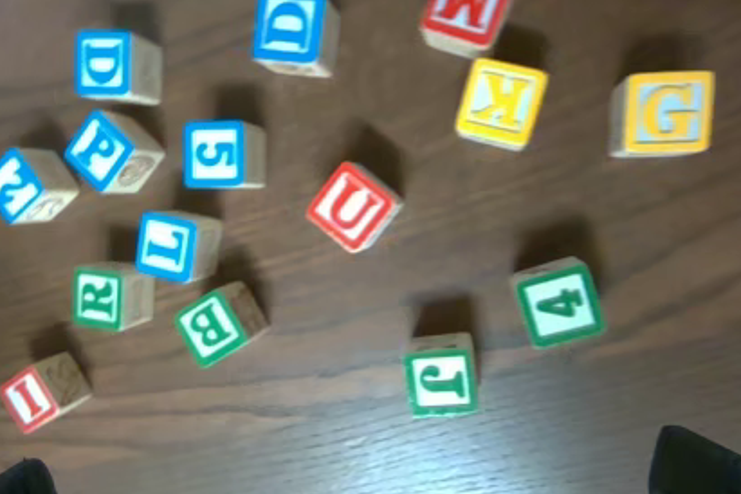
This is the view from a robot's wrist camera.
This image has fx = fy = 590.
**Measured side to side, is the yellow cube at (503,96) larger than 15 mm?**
yes

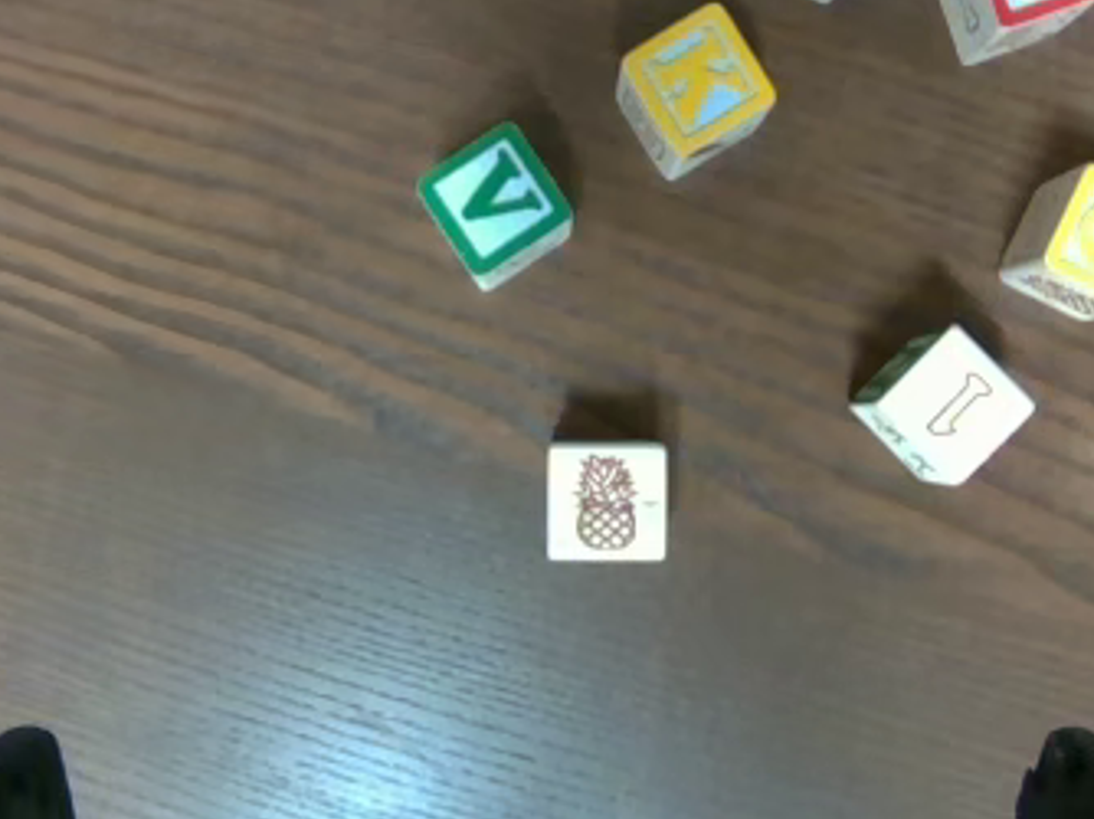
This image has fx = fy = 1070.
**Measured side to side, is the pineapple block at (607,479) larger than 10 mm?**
yes

